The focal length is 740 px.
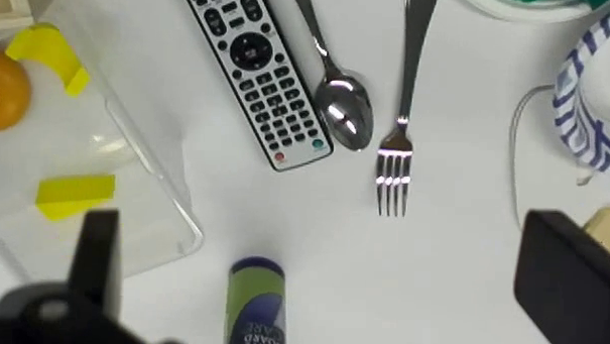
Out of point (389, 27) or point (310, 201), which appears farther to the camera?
point (310, 201)

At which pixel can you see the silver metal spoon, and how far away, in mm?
(346, 108), 568 mm

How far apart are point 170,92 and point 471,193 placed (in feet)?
0.845

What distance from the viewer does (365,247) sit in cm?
66.4

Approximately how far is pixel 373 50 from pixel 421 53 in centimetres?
3.5

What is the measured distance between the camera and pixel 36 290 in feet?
0.379

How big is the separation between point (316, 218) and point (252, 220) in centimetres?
5.4

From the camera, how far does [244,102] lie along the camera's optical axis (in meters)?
0.556

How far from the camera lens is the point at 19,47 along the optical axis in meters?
0.517

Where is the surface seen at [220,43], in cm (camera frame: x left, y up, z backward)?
(6.1, 9.2, -52.8)

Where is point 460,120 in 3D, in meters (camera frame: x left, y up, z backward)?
(-0.116, 0.040, -0.594)

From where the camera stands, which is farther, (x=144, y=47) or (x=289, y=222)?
(x=289, y=222)

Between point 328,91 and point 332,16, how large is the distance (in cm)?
5.6

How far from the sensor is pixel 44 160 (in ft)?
1.974

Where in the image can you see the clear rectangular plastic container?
(151, 165)

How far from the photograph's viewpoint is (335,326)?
717mm

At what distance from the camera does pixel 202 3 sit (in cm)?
51.1

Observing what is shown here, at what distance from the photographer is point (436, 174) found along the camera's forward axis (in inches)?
24.46
